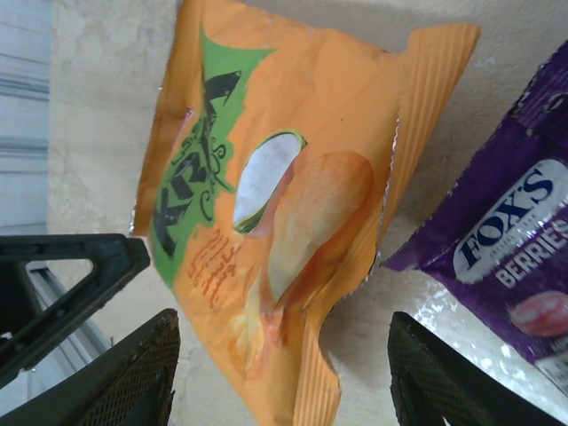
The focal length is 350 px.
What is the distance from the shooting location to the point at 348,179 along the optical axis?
9.3cm

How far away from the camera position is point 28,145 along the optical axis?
0.438 meters

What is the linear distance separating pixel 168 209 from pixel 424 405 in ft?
0.487

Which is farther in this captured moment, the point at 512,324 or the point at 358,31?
the point at 358,31

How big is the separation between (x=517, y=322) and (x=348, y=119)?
0.247 feet

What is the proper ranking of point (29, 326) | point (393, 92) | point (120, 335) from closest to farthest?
point (393, 92)
point (29, 326)
point (120, 335)

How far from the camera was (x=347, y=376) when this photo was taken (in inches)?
6.37

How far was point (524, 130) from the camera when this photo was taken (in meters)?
0.091

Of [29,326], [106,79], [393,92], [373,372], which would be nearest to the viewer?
[393,92]

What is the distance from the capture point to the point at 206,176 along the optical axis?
0.563 ft

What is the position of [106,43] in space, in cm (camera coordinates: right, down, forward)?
(-14.5, -13.9, 28.7)

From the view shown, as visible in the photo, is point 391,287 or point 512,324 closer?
point 512,324

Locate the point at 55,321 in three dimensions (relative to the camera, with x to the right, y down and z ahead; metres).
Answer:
(-0.085, 0.042, 0.130)

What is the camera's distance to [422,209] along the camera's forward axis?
5.25 inches

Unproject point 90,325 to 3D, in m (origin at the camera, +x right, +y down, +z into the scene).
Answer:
(-0.206, 0.123, 0.373)

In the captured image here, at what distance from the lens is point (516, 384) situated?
0.118 meters

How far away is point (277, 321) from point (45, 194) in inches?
19.20

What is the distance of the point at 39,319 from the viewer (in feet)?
0.421

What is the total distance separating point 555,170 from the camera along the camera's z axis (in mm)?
88

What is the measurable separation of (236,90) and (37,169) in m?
0.430

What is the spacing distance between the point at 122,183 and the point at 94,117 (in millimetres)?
76

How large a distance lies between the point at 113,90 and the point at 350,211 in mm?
269

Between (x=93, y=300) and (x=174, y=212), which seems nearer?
(x=93, y=300)
